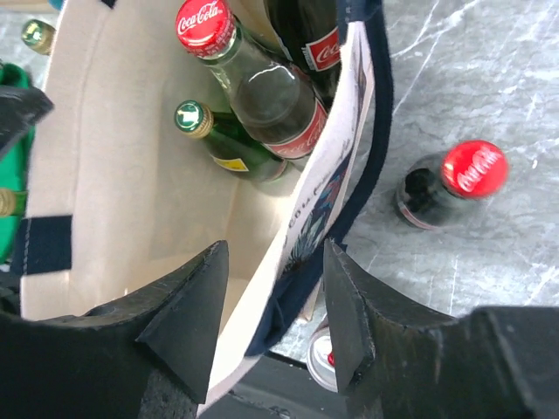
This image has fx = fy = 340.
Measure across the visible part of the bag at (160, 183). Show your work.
Physical size ≈ 23.2 cm
Edge pixels: (31, 161), (354, 216)
Size in pixels = √((354 − 31)² + (216 − 161)²) = 328 px
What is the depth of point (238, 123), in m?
0.318
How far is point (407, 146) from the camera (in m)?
0.396
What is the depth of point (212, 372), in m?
0.190
